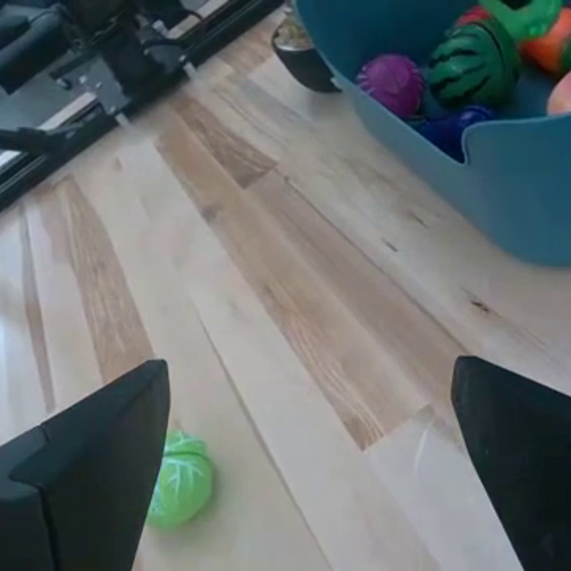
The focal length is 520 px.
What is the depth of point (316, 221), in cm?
39.1
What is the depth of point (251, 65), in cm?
59.4
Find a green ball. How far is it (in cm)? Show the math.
Position in the image: (183, 492)
Edges: (174, 526), (195, 438)
Span in the image = √((195 - 174)² + (526 - 438)²) = 90 px
Physical span ≈ 4.5 cm
Distance = focal length × physical span / span in the image = 520 × 4.5 / 90 = 26.0 cm
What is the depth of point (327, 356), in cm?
31.5
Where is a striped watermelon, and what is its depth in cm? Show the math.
Position in the image: (475, 61)
Edges: (428, 65), (518, 61)
Span in the image = √((518 - 428)² + (65 - 61)²) = 90 px
Physical span ≈ 5.8 cm
Distance = focal length × physical span / span in the image = 520 × 5.8 / 90 = 33.5 cm
